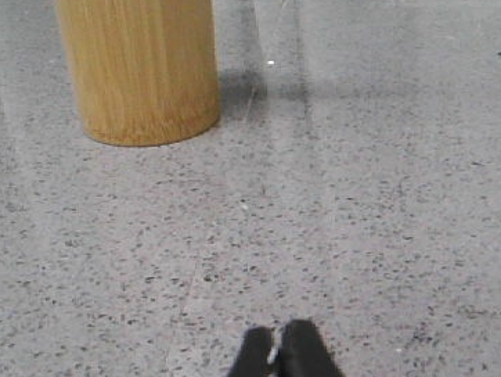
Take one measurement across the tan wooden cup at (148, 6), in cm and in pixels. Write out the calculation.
Physical span ≈ 7.7 cm
Endpoints: (57, 14), (211, 1)
Span in the image = √((211 - 57)² + (14 - 1)²) = 155 px
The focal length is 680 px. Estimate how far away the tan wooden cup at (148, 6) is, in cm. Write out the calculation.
Distance = focal length × physical span / span in the image = 680 × 7.7 / 155 = 33.8 cm
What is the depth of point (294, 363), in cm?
9.6
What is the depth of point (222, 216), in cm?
29.6
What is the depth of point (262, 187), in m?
0.317
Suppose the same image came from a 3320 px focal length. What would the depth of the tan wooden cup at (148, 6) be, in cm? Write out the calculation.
Distance = focal length × physical span / span in the image = 3320 × 7.7 / 155 = 164.9 cm
